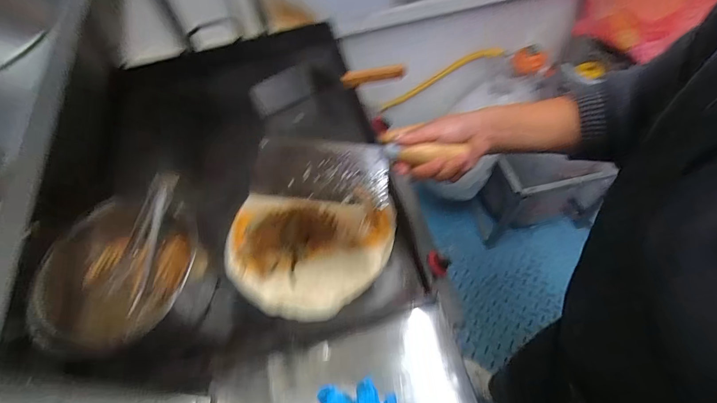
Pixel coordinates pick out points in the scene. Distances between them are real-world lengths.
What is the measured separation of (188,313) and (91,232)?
0.181 meters

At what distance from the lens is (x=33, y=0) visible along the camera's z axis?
0.359m

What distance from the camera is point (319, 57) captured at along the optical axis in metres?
0.887

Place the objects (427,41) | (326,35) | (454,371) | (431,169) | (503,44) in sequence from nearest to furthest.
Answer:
(431,169), (454,371), (326,35), (427,41), (503,44)

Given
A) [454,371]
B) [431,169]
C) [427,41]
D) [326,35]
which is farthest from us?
[427,41]

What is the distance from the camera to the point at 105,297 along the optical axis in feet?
1.545

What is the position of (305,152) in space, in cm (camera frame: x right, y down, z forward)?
(-6.4, -5.9, 42.3)

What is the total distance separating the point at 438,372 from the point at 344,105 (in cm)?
55.5

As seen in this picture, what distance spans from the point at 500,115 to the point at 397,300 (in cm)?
28.4

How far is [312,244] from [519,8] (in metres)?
0.950

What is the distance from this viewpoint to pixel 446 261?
776 millimetres

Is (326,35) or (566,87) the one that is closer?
(326,35)

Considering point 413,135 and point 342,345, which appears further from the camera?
point 342,345

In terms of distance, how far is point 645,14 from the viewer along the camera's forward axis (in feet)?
2.887

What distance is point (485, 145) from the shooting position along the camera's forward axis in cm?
41.5

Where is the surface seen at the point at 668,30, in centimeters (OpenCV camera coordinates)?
(77.0, -42.4, 87.5)

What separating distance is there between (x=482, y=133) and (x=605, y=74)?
843 millimetres

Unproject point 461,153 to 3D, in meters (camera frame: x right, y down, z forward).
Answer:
(0.119, -0.056, 0.407)

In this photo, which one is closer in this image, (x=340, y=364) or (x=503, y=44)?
(x=340, y=364)

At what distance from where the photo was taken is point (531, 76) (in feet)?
3.569

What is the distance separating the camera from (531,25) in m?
1.075

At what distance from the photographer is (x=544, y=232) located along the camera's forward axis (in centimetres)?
151.1

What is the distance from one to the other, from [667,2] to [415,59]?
61.0cm
